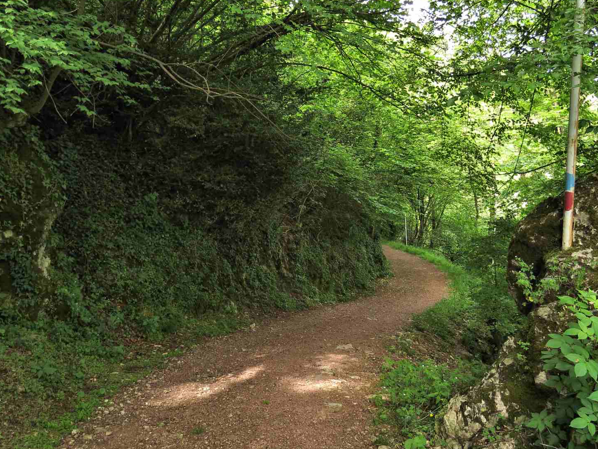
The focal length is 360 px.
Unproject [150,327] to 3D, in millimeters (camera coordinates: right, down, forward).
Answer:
(-2988, 2067, 7368)

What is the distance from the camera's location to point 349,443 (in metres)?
3.97

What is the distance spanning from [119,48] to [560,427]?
7008 millimetres

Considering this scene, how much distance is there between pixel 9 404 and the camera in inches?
170

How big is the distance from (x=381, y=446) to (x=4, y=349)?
5027 millimetres

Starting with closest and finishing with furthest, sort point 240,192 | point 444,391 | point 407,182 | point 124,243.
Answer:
point 444,391 → point 124,243 → point 240,192 → point 407,182

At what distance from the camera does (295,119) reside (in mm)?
9822

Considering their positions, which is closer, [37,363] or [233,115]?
[37,363]

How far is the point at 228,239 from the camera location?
10178 mm

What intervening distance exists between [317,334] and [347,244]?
7759 mm

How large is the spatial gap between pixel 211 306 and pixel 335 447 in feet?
18.5

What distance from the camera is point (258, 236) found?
37.1 ft

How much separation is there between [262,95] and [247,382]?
6.31m

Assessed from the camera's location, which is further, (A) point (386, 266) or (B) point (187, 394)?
(A) point (386, 266)

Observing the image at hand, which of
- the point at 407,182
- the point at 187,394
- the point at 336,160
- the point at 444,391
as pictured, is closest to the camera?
the point at 444,391

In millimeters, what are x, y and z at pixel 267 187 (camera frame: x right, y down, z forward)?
(-842, -999, 9682)

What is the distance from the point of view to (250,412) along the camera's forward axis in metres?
4.70

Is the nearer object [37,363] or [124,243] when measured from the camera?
[37,363]

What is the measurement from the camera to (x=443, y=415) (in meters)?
3.88

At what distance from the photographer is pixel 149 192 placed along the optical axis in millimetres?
8650

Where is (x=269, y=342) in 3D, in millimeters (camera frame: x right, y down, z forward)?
(-642, 2527, 7870)

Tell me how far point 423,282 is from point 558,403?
1533cm

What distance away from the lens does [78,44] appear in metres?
4.96
